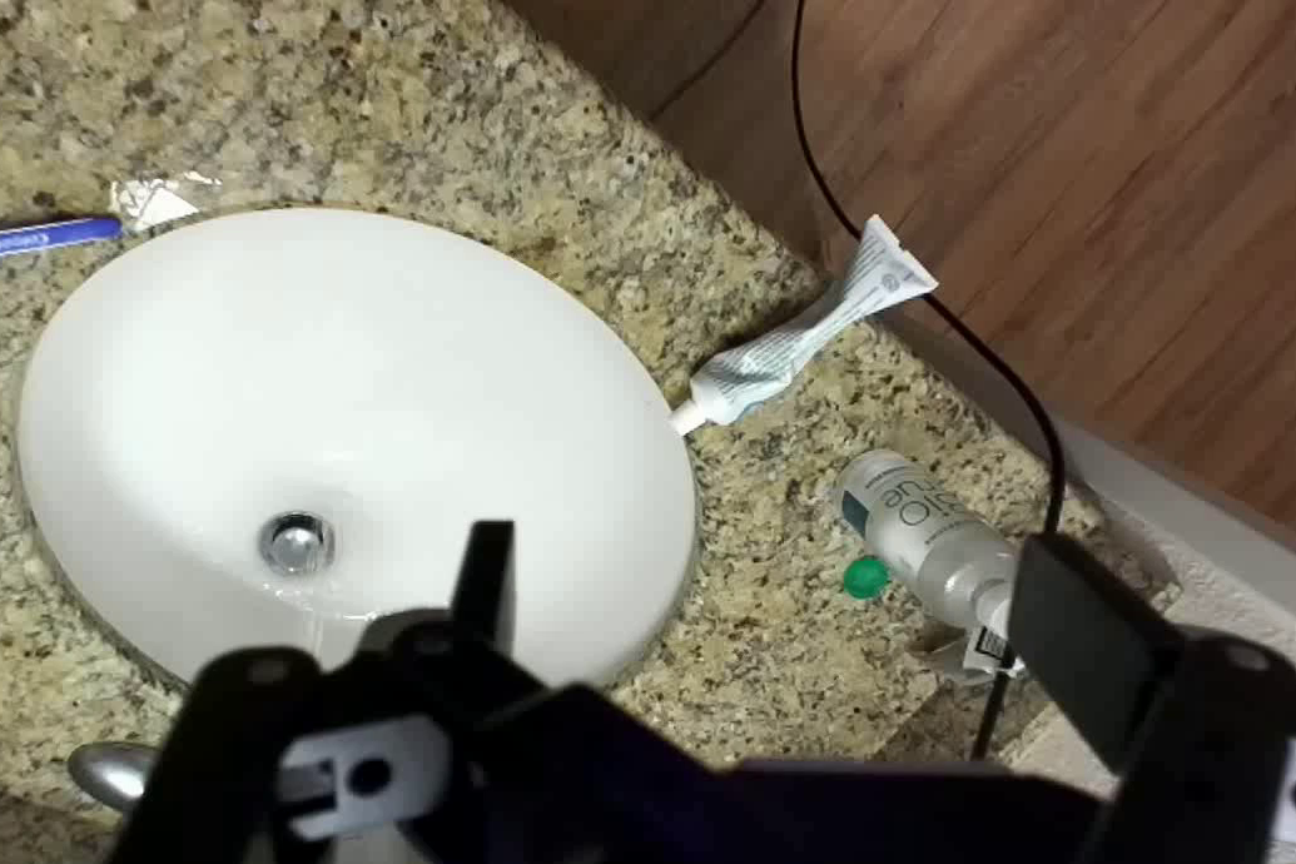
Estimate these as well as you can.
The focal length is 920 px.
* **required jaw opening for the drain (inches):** 1.7
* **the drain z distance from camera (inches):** 21.7
